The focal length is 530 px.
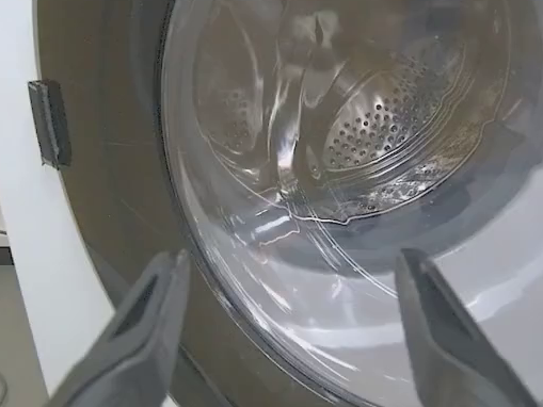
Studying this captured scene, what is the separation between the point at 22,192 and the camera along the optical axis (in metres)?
0.439

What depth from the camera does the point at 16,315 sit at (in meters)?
0.935

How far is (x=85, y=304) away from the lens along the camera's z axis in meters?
0.492

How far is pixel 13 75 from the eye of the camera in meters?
0.396

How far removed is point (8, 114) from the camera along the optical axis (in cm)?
40.9

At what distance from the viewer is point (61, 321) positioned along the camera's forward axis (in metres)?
0.500

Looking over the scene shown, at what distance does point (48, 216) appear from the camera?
0.449 metres

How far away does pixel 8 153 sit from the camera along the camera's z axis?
42.3 cm

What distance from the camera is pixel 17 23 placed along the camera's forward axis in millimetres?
382
